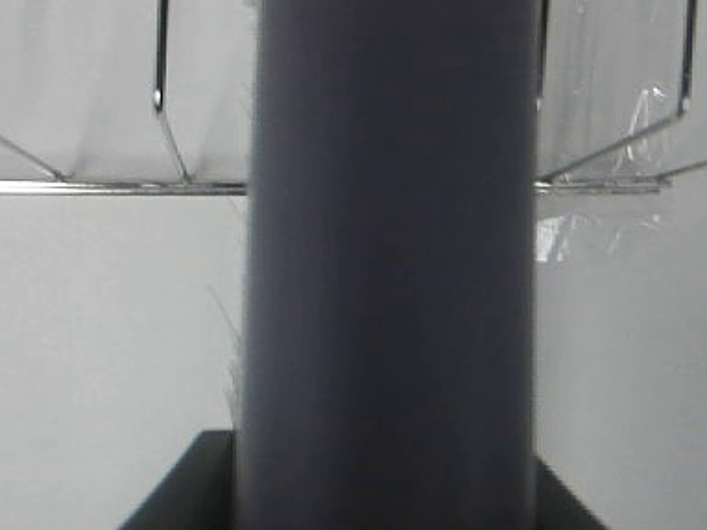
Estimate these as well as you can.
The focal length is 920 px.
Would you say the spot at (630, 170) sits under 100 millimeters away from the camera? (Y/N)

N

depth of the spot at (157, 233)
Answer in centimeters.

28.3

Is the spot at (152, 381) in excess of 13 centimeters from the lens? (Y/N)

Y

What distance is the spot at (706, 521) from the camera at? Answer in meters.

0.302

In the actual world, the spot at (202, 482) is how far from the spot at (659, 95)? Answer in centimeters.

23.9

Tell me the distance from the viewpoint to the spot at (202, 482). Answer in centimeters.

9.9

